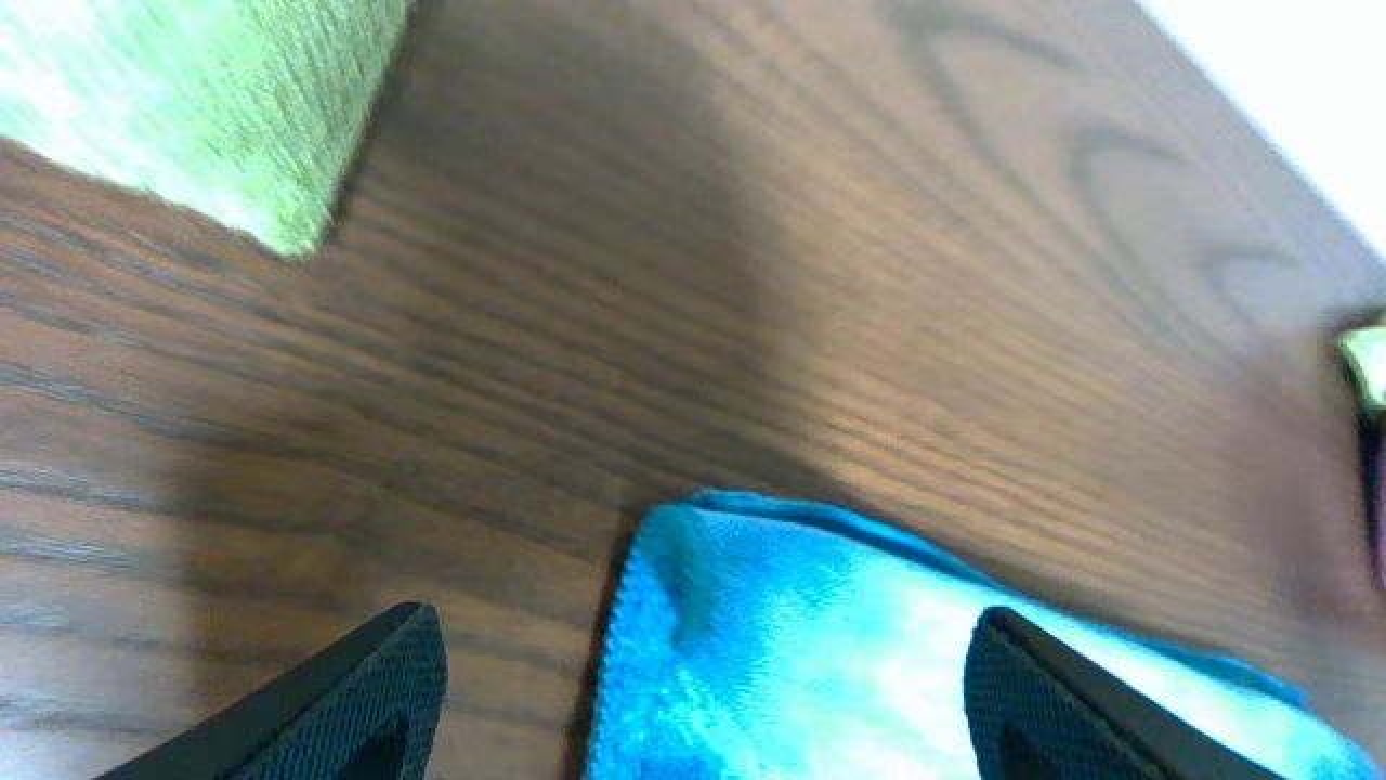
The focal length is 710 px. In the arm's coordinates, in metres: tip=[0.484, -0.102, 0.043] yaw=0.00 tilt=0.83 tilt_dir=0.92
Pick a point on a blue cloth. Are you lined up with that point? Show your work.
Blue cloth: at (795, 614)
Where the gripper would land if lowered vertically: (552, 600)
Error right in the picture ~ 0.053 m
Error up in the picture ~ -0.005 m
Picture right, in the arm's axes = (cos(yaw), sin(yaw)) = (cos(0.00), sin(0.00)) = (1.000, 0.000)
Picture up, in the arm's axes = (-sin(yaw), cos(yaw)) = (0.000, 1.000)
Move = error right * picture right + error up * picture up = 0.053 * (1.000, 0.000) + (-0.005) * (0.000, 1.000) = (0.053, -0.005) m
Goal = tip + move = (0.484, -0.102) + (0.053, -0.005) = (0.537, -0.107) m
Length of the move = sqrt(0.053**2 + (-0.005)**2) = 0.053 m
Lined up (within 0.02 m)? 0.053 >= 0.02, so no
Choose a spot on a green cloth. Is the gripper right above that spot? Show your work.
Green cloth: at (195, 98)
Where the gripper would land if lowered vertically: (552, 600)
Error right in the picture ~ -0.064 m
Error up in the picture ~ 0.072 m
Picture right, in the arm's axes = (cos(yaw), sin(yaw)) = (cos(0.00), sin(0.00)) = (1.000, 0.000)
Picture up, in the arm's axes = (-sin(yaw), cos(yaw)) = (0.000, 1.000)
Move = error right * picture right + error up * picture up = -0.064 * (1.000, 0.000) + 0.072 * (0.000, 1.000) = (-0.064, 0.072) m
Goal = tip + move = (0.484, -0.102) + (-0.064, 0.072) = (0.420, -0.030) m
Length of the move = sqrt((-0.064)**2 + 0.072**2) = 0.096 m
Lined up (within 0.02 m)? 0.096 >= 0.02, so no
